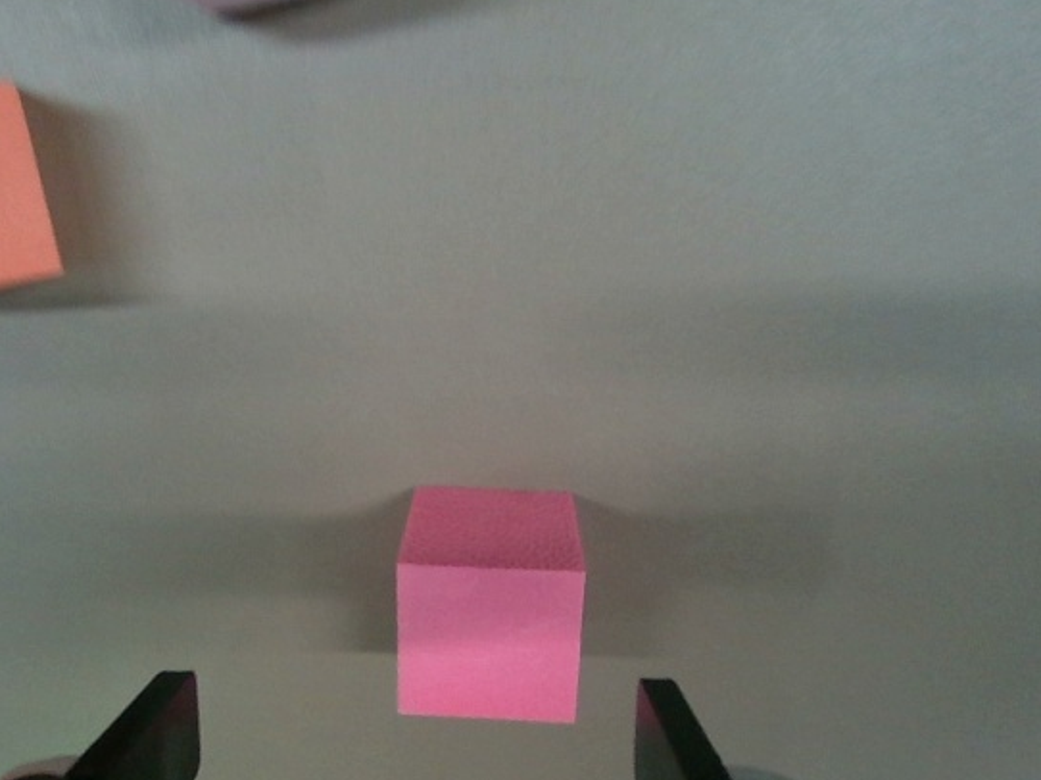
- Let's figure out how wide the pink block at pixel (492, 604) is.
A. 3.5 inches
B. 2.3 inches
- B.
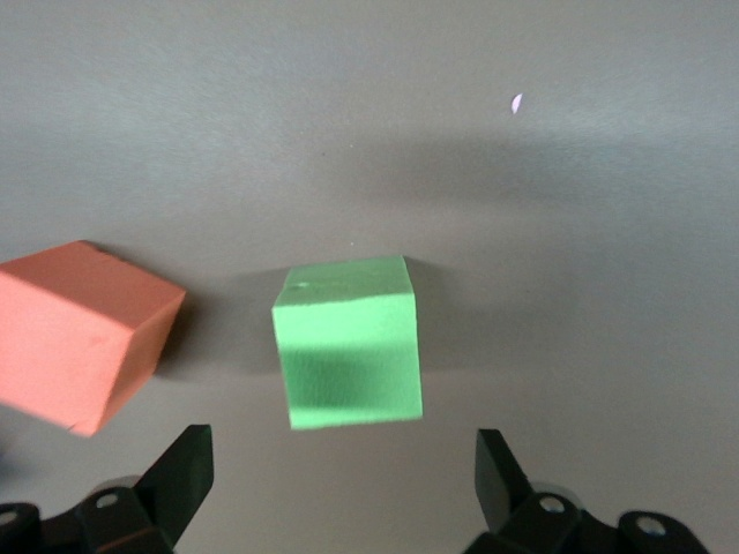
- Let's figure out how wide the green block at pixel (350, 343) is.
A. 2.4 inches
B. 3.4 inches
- A.
